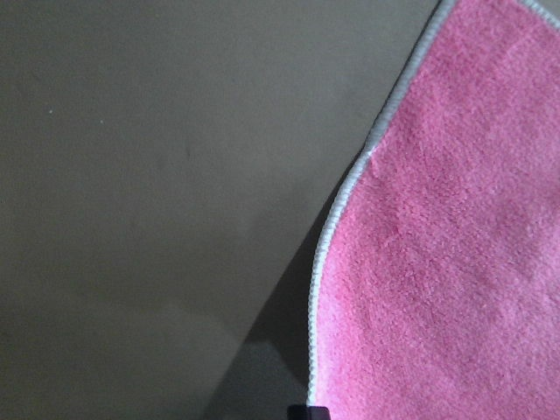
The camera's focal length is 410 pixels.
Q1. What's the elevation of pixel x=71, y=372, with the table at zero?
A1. About 0.0 inches

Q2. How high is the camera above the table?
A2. About 7.3 inches

